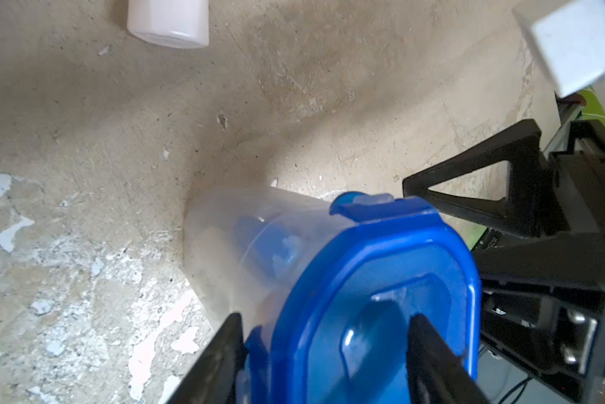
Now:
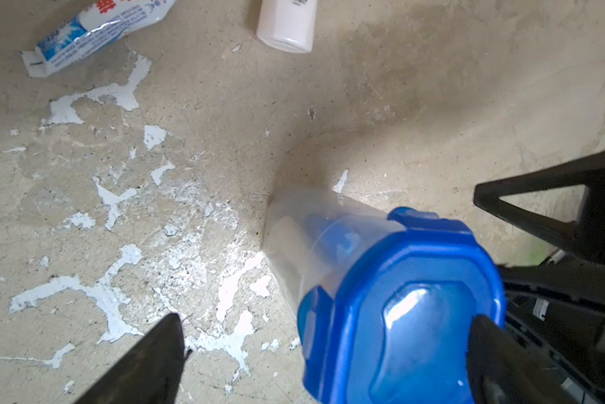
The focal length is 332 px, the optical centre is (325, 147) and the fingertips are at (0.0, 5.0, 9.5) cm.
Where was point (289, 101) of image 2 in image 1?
[190, 110]
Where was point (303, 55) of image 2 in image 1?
[200, 50]
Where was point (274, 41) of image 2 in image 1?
[155, 36]
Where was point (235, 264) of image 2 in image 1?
[147, 325]
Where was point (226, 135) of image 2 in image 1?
[107, 165]
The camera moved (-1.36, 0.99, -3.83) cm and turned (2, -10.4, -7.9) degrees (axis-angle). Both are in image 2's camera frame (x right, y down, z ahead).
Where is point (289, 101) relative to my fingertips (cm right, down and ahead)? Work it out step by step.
Same point in image 1: (190, 110)
Lens distortion: small
Corrected for the turn = (190, 110) rotated by (-2, 10.4, 7.9) degrees = (261, 110)
Parallax in x = 261 - 289 = -28 px
Pixels from centre = 261 - 325 = -64 px
Depth = (focal length * move right - pixels from centre * move ahead) / parallax = (332 * (-1.36) - (-64) * (-3.83)) / (-28) = (-451.52 - 245.12) / (-28) = -696.64 / (-28) = 24.9 cm
Right of the camera ~ -2.7 cm
Down from the camera ~ -3.2 cm
From the fingertips = (right, down, depth) - fingertips = (-2.7, -3.2, 24.9) - (0.0, 5.0, 9.5) = (-2.7, -8.2, 15.4) cm
Would closing now pinch that exact spot? no
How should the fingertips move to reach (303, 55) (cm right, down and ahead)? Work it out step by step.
Same point in image 1: (200, 50)
Lens distortion: small
Corrected for the turn = (200, 50) rotated by (-2, 10.4, 7.9) degrees = (278, 55)
Parallax in x = 278 - 303 = -25 px
Pixels from centre = 278 - 325 = -47 px
Depth = (focal length * move right - pixels from centre * move ahead) / parallax = (332 * (-1.36) - (-47) * (-3.83)) / (-25) = (-451.52 - 180.01) / (-25) = -631.53 / (-25) = 25.3 cm
Right of the camera ~ -1.6 cm
Down from the camera ~ -6.5 cm
From the fingertips = (right, down, depth) - fingertips = (-1.6, -6.5, 25.3) - (0.0, 5.0, 9.5) = (-1.6, -11.5, 15.8) cm
Would closing now pinch that exact spot? no
